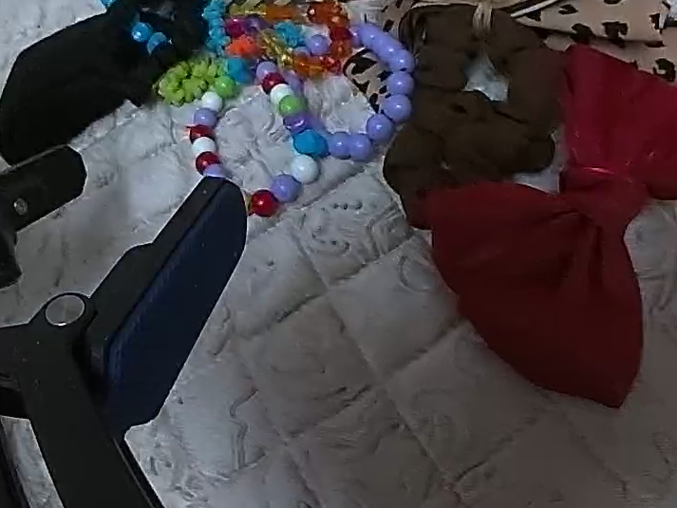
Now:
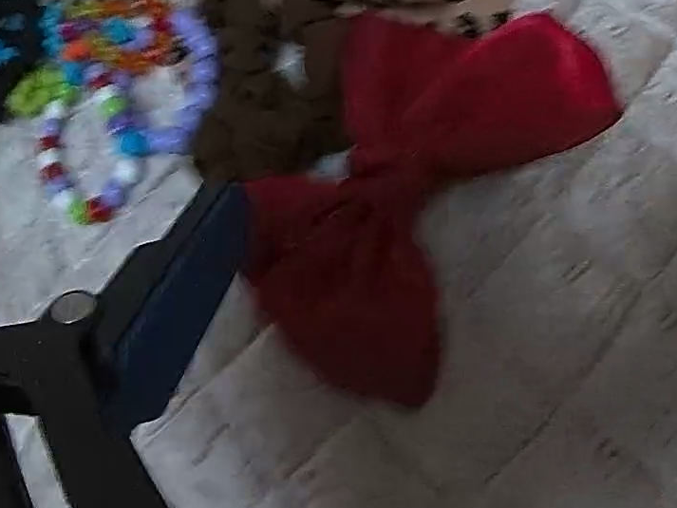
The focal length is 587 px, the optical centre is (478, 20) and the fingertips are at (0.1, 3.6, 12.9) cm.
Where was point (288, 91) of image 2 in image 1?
[495, 110]
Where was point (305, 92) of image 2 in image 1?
[512, 112]
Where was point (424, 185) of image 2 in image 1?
[636, 204]
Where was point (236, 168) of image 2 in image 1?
[440, 176]
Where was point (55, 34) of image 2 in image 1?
[218, 27]
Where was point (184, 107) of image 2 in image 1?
[370, 115]
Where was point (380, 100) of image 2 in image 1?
[598, 125]
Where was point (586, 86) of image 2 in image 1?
out of view
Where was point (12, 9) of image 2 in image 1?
out of view
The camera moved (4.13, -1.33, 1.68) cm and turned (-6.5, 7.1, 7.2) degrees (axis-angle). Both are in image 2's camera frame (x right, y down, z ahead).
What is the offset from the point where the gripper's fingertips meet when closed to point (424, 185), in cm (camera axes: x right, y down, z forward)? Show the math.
In image 1: (636, 204)
Lens distortion: too large to triangulate
Estimated depth ≈ 13.7 cm
Right of the camera ≈ -1.3 cm
Down from the camera ≈ 4.0 cm
Offset = (right, down, depth) - fingertips = (-1.3, 4.0, 13.7) - (0.1, 3.6, 12.9) = (-1.4, 0.4, 0.8) cm
Is that point where the fingertips would close? maybe
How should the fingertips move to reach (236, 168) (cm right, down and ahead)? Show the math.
In image 1: (440, 176)
Lens distortion: too large to triangulate
Estimated depth ≈ 14.8 cm
Right of the camera ≈ -6.6 cm
Down from the camera ≈ 4.1 cm
Offset = (right, down, depth) - fingertips = (-6.6, 4.1, 14.8) - (0.1, 3.6, 12.9) = (-6.7, 0.5, 1.9) cm
Is that point where the fingertips would close? no
